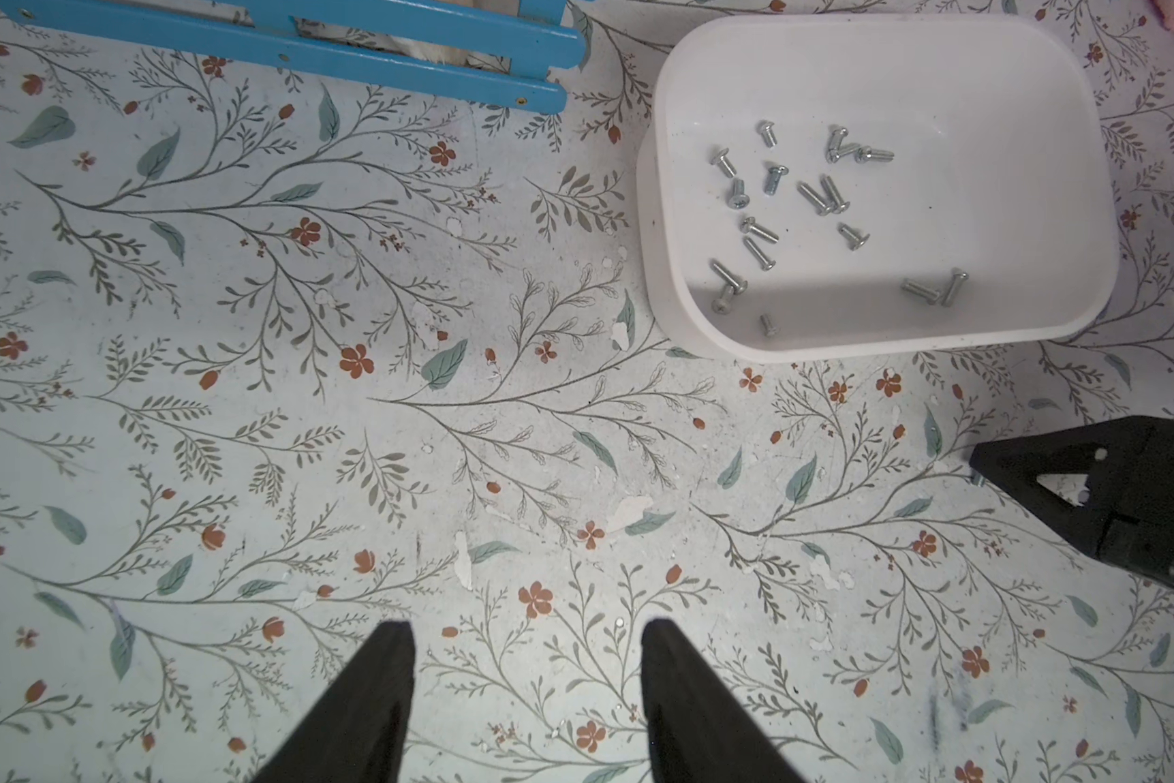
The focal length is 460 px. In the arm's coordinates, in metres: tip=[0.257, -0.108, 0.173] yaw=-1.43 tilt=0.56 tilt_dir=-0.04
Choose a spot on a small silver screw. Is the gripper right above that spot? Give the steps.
Small silver screw: pixel (750, 225)
Spot straight below the gripper: (507, 507)
Offset right in the picture ≈ 0.152 m
Offset up in the picture ≈ 0.158 m
Picture right, in the arm's axes = (cos(yaw), sin(yaw)) = (cos(-1.43), sin(-1.43)) = (0.140, -0.990)
Picture up, in the arm's axes = (-sin(yaw), cos(yaw)) = (0.990, 0.140)
Move = offset right × picture right + offset up × picture up = 0.152 × (0.140, -0.990) + 0.158 × (0.990, 0.140) = (0.178, -0.128) m
Goal = tip + move = (0.257, -0.108) + (0.178, -0.128) = (0.435, -0.236) m
Length of the move = √(0.178² + (-0.128)²) = 0.219 m
Lined up (within 0.02 m)? 0.219 ≥ 0.02, so no
